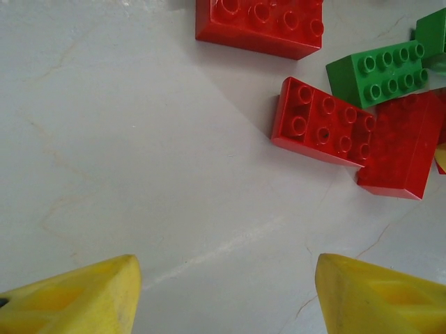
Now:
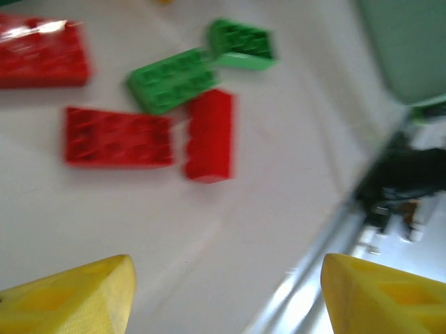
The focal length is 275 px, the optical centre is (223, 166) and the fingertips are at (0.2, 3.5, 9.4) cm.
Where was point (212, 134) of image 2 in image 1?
[413, 145]
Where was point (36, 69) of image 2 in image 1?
[276, 33]
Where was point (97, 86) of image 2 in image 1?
[307, 63]
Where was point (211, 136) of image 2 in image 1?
[411, 146]
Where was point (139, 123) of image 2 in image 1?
[348, 114]
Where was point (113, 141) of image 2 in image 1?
[323, 127]
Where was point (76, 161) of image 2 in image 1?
[287, 139]
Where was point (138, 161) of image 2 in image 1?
[337, 154]
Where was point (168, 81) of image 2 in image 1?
[381, 73]
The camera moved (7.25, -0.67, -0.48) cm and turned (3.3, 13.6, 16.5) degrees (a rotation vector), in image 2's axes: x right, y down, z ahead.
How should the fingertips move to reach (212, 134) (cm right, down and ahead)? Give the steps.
Match in image 1: (413, 145)
Lens distortion: small
Corrected for the turn = (413, 145) rotated by (-3.3, -13.6, -16.5) degrees = (319, 124)
Parallax in x = 319 − 212 = 107 px
Pixels from centre = 319 − 223 = 96 px
Depth = (focal length × move right − pixels from centre × move ahead) ÷ parallax = (275 × 7.25 − 96 × (-0.48)) ÷ 107 = (1993.75 − (-46.08)) ÷ 107 = 2039.83 ÷ 107 = 19.1 cm
Right of the camera = (x − centre x) × depth ÷ focal length = (212 − 223) × 19.1 ÷ 275 = -0.8 cm
Down from the camera = (y − centre y) × depth ÷ focal length = (134 − 166) × 19.1 ÷ 275 = -2.2 cm
From the fingertips = (right, down, depth) − fingertips = (-0.8, -2.2, 19.1) − (0.2, 3.5, 9.4) = (-1.0, -5.7, 9.7) cm
Would closing now pinch that exact spot? no
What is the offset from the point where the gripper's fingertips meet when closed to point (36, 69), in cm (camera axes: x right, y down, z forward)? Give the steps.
Match in image 1: (276, 33)
Lens distortion: small
Corrected for the turn = (276, 33) rotated by (-3.3, -13.6, -16.5) degrees = (174, 52)
Parallax in x = 174 − 36 = 138 px
Pixels from centre = 174 − 223 = -49 px
Depth = (focal length × move right − pixels from centre × move ahead) ÷ parallax = (275 × 7.25 − (-49) × (-0.48)) ÷ 138 = (1993.75 − 23.52) ÷ 138 = 1970.23 ÷ 138 = 14.3 cm
Right of the camera ≈ -9.9 cm
Down from the camera ≈ -5.1 cm
From the fingertips = (right, down, depth) − fingertips = (-9.9, -5.1, 14.3) − (0.2, 3.5, 9.4) = (-10.1, -8.6, 4.9) cm
Would closing now pinch that exact spot? no
